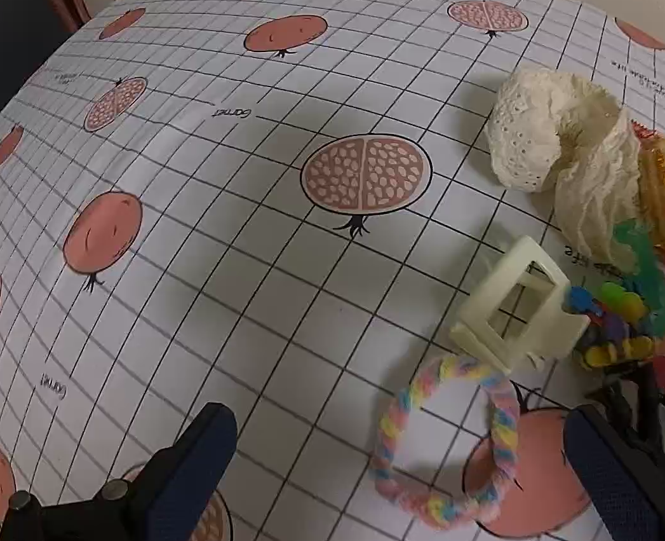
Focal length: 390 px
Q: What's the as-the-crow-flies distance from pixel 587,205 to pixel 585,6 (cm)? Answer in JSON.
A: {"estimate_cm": 31.4}
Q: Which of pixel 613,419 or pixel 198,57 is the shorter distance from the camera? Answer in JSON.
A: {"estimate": "pixel 613,419"}
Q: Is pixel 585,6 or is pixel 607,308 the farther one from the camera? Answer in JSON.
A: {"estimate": "pixel 585,6"}
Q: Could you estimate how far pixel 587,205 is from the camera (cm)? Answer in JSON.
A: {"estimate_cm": 14.7}
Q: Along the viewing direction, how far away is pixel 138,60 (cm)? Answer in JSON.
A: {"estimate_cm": 32.3}
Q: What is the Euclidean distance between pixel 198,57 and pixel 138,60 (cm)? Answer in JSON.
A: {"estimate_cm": 8.8}
